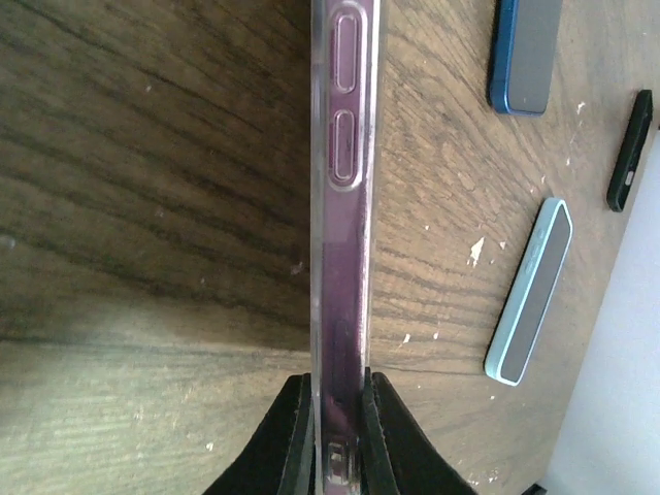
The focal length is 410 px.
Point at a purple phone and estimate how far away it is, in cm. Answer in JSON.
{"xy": [347, 28], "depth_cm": 6.7}
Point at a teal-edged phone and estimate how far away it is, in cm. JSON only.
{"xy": [514, 339], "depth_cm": 30.2}
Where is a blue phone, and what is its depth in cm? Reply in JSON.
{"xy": [528, 25], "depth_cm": 20.1}
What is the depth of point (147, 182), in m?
0.093
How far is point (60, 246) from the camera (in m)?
0.083
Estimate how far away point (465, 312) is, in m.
0.255
